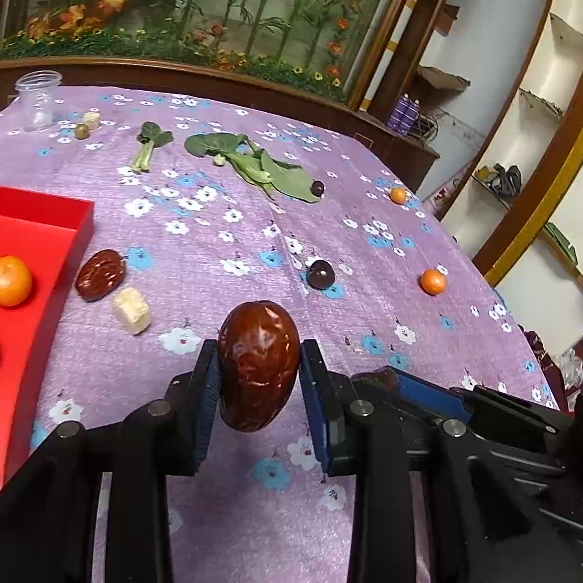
Input: To move the red tray at (22, 229) away from the middle of the image, do I slide it right or left?
A) left
B) right
Output: A) left
Input: On a centred gripper, which side is a bumper pad against the red tray at (22, 229) least needed, right or left?
A) left
B) right
Output: B) right
